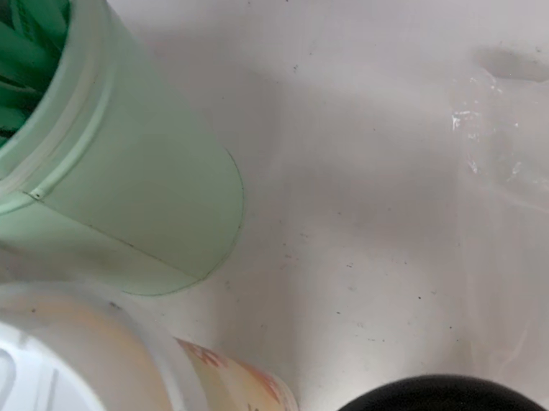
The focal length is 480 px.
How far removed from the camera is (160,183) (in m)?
0.237

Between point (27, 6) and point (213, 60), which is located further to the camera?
point (213, 60)

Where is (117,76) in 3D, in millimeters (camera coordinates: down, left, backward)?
(-40, 50, -200)

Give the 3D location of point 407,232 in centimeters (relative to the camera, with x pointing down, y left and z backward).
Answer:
(1.5, -8.1, -29.1)

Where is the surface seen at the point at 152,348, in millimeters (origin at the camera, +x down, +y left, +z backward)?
(33, 28, -128)

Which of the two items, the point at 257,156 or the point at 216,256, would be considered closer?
the point at 216,256

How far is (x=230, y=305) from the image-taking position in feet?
1.003

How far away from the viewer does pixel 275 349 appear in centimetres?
29.0

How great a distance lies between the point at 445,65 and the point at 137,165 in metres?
0.206

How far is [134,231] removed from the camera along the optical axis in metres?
0.238

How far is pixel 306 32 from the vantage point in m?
0.352

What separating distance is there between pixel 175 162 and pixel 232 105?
11.5 centimetres

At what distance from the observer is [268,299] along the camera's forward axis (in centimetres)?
30.0

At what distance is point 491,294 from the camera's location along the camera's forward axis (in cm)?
26.5

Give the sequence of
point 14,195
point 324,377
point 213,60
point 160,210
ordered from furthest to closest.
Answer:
point 213,60
point 324,377
point 160,210
point 14,195

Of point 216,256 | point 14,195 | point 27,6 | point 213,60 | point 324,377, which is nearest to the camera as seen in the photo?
point 27,6

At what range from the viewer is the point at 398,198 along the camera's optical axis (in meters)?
0.299

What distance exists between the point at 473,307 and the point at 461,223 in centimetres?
5.0

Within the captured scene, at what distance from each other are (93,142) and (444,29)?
0.776 feet

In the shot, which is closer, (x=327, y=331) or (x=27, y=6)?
(x=27, y=6)

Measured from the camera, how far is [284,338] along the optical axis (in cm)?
29.1

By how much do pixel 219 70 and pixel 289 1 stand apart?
0.214 feet

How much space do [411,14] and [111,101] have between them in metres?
0.222
